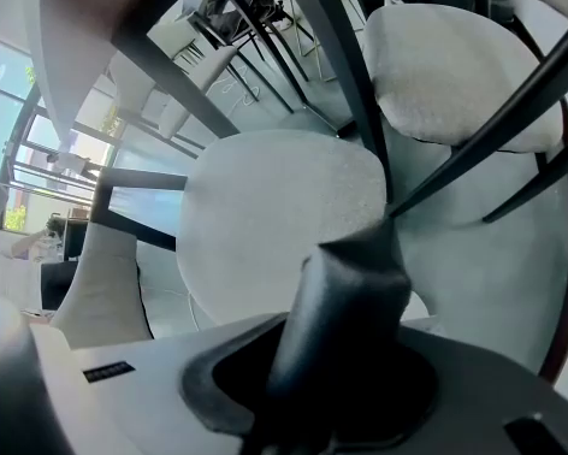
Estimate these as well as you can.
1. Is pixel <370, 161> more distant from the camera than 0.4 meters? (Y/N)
N
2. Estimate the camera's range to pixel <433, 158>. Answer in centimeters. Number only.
49.5
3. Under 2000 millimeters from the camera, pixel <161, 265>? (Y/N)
Y
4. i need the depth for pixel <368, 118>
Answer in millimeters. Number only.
230
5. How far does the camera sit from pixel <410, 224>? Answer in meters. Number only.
0.512
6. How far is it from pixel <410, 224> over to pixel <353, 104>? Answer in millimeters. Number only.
462
